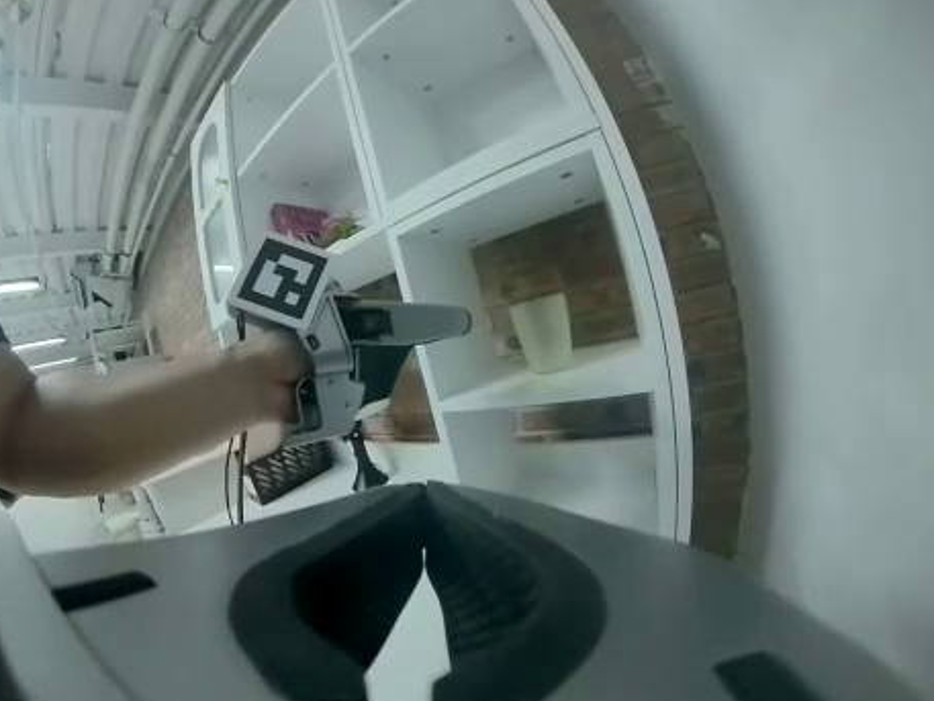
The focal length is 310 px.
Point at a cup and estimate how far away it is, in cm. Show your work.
Location: (542, 323)
Endpoints: (519, 343), (568, 329)
Apparent size = √((568 − 519)² + (343 − 329)²) = 51 px
Actual size ≈ 6.5 cm
Depth = focal length × actual size ÷ apparent size = 310 × 6.5 ÷ 51 = 39.5 cm
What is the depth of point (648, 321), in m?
0.253
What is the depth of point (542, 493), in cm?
49.7
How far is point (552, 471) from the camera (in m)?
0.542
